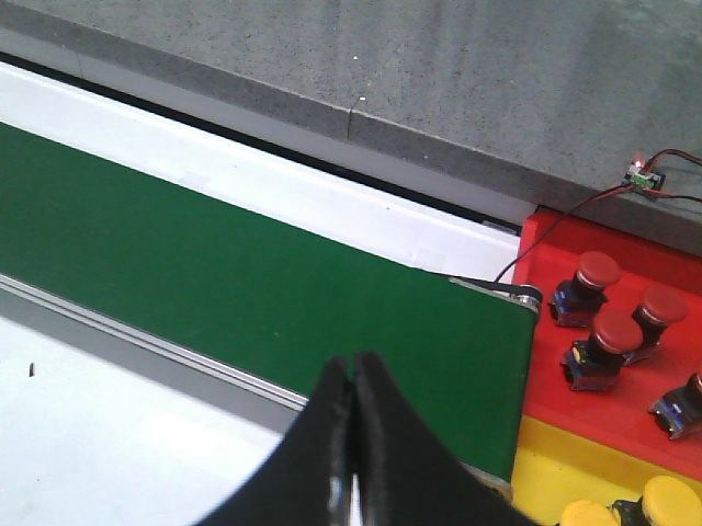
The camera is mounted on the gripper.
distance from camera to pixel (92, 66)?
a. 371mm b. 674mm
b.
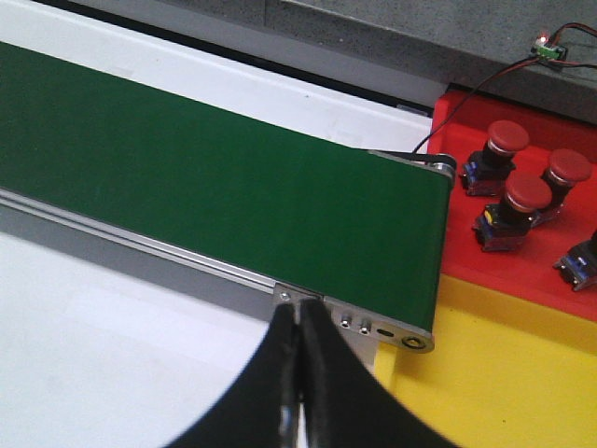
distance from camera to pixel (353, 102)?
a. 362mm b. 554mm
b.
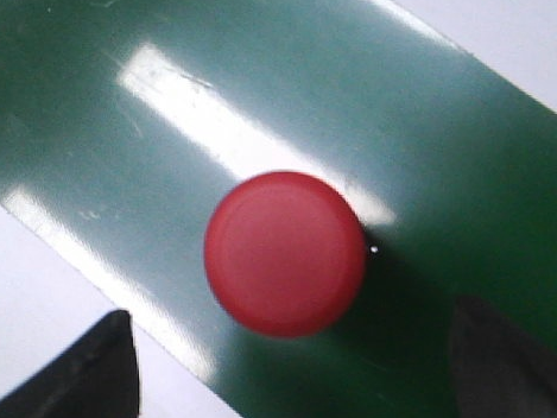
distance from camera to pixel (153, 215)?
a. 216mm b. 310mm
a.
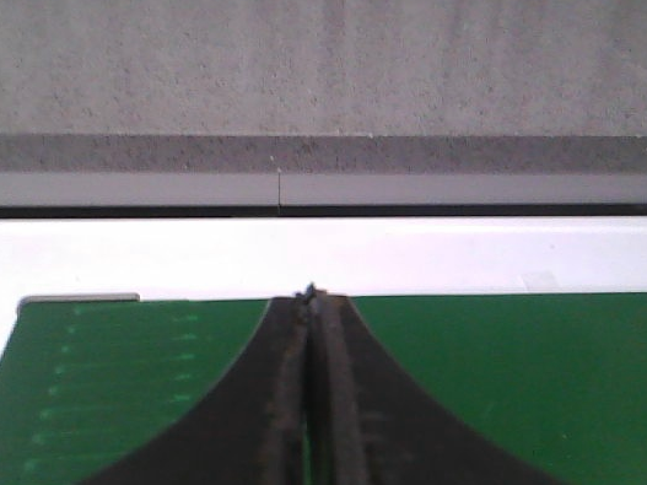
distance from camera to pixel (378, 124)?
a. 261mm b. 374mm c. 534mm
c.
